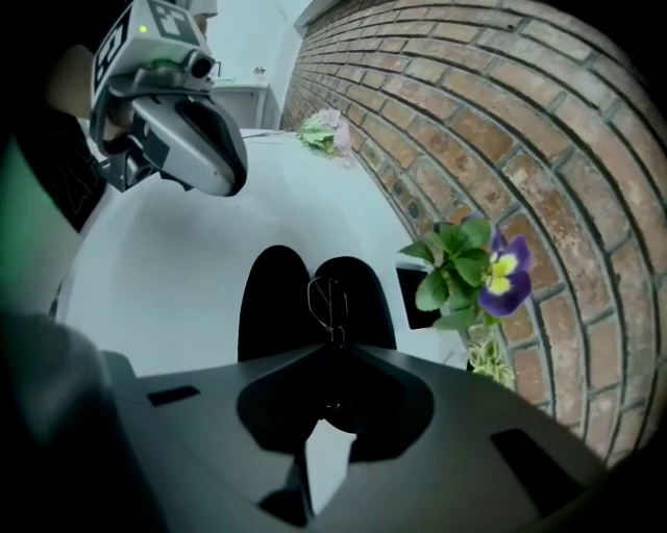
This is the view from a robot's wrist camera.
Which is nearer to the camera, would you say: the surface at 246,205 or the surface at 321,178?
(A) the surface at 321,178
(B) the surface at 246,205
Answer: (B)
Say whether the surface at 424,130 is located less than 10 cm from the camera that shot this.
(A) Yes
(B) No
Answer: (B)
What's the 3D distance the surface at 321,178 to the surface at 247,203?
(A) 28.6 cm
(B) 15.4 cm
(C) 8.3 cm
Answer: (B)
